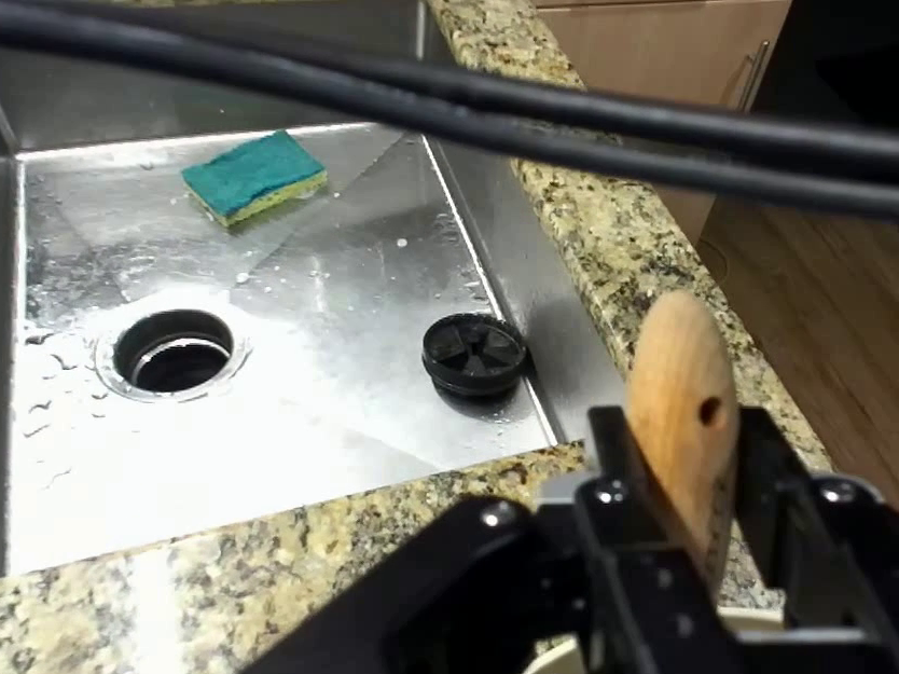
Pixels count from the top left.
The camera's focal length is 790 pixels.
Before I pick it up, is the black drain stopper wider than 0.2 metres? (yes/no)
no
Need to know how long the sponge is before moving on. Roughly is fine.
about 0.11 metres
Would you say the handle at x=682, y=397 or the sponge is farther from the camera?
the sponge
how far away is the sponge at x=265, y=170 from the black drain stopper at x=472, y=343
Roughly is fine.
about 0.28 metres
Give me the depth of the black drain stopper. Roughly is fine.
about 0.65 metres
